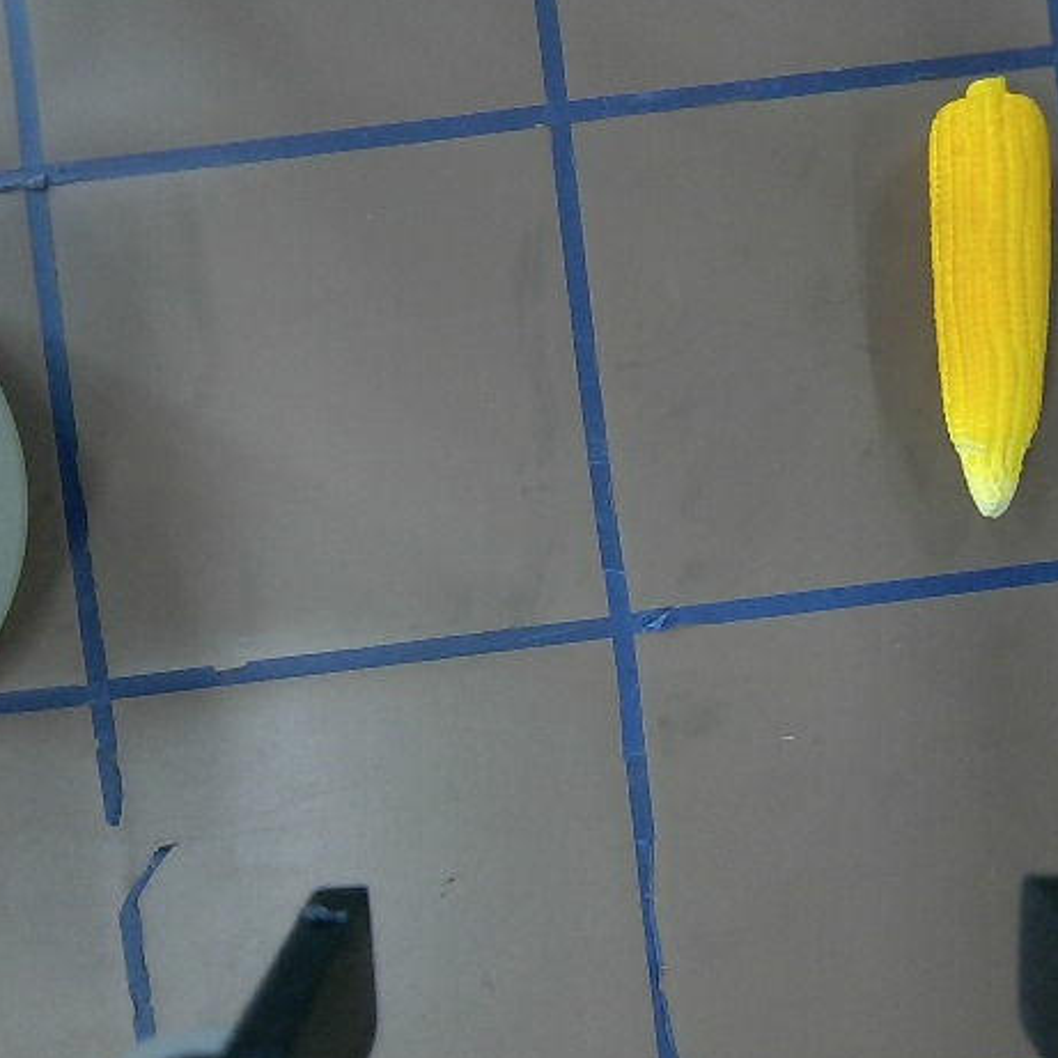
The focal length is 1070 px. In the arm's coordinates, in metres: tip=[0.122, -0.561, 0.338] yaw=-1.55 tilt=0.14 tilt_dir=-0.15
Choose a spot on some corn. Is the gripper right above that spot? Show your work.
Corn: at (990, 141)
Going straight down, the gripper lands at: (628, 670)
Gap right in the image ≈ 0.156 m
Gap up in the image ≈ 0.224 m
Image right, in the arm's axes = (cos(yaw), sin(yaw)) = (cos(-1.55), sin(-1.55)) = (0.021, -1.000)
Image up, in the arm's axes = (-sin(yaw), cos(yaw)) = (1.000, 0.021)
Move = gap right × image right + gap up × image up = 0.156 × (0.021, -1.000) + 0.224 × (1.000, 0.021) = (0.227, -0.151) m
Goal = tip + move = (0.122, -0.561) + (0.227, -0.151) = (0.349, -0.712) m
Length of the move = √(0.227² + (-0.151)²) = 0.273 m
Lined up (within 0.02 m)? 0.273 ≥ 0.02, so no
